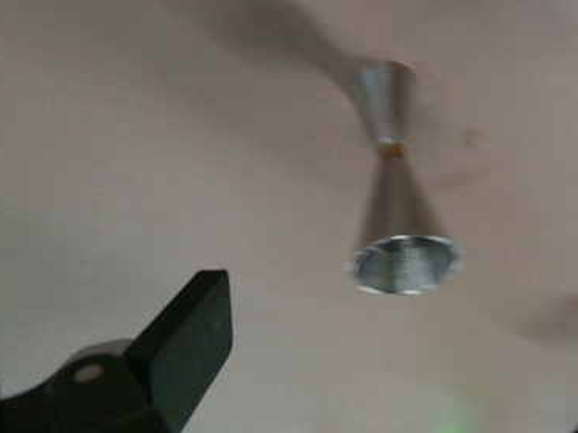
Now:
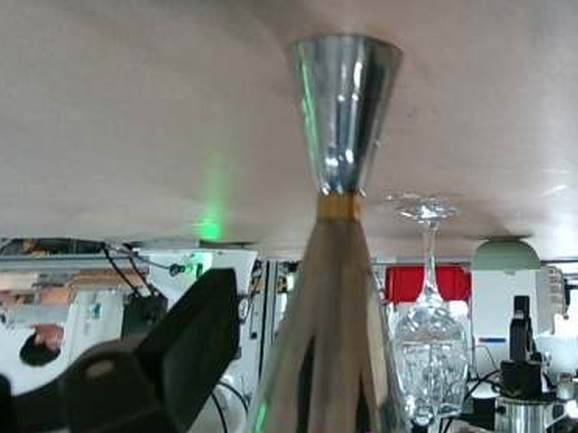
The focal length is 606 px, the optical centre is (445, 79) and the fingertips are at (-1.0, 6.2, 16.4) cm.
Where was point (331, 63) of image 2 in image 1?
[367, 81]
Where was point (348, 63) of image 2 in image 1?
[376, 74]
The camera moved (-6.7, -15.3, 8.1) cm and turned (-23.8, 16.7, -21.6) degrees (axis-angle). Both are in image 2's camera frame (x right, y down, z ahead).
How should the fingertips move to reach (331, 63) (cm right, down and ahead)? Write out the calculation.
Same point in image 1: (367, 81)
Lens distortion: small
Without the rotation = (367, 81) rotated by (23.8, -16.7, 21.6) degrees = (217, -268)
Disparity in y = -268 − 63 = -331 px
Pixels from centre = -268 − 79 = -347 px
Depth = (focal length × move down − pixels from centre × move ahead) ÷ disparity = (606 × (-15.3) − (-347) × 8.1) ÷ (-331) = (-9271.8 − (-2810.7)) ÷ (-331) = -6461.1 ÷ (-331) = 19.5 cm
Right of the camera = (x − centre x) × depth ÷ focal length = (331 − 445) × 19.5 ÷ 606 = -3.7 cm
Down from the camera = (y − centre y) × depth ÷ focal length = (63 − 79) × 19.5 ÷ 606 = -0.5 cm
Offset = (right, down, depth) − fingertips = (-3.7, -0.5, 19.5) − (-1.0, 6.2, 16.4) = (-2.7, -6.7, 3.1) cm
Between the fingers? no
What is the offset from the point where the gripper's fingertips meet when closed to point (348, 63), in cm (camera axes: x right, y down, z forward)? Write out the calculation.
Same point in image 1: (376, 74)
Lens distortion: small
Without the rotation = (376, 74) rotated by (23.8, -16.7, 21.6) degrees = (231, -272)
Disparity in y = -272 − 63 = -335 px
Pixels from centre = -272 − 79 = -351 px
Depth = (focal length × move down − pixels from centre × move ahead) ÷ disparity = (606 × (-15.3) − (-351) × 8.1) ÷ (-335) = (-9271.8 − (-2843.1)) ÷ (-335) = -6428.7 ÷ (-335) = 19.2 cm
Right of the camera = (x − centre x) × depth ÷ focal length = (348 − 445) × 19.2 ÷ 606 = -3.1 cm
Down from the camera = (y − centre y) × depth ÷ focal length = (63 − 79) × 19.2 ÷ 606 = -0.5 cm
Offset = (right, down, depth) − fingertips = (-3.1, -0.5, 19.2) − (-1.0, 6.2, 16.4) = (-2.1, -6.7, 2.8) cm
Between the fingers? no
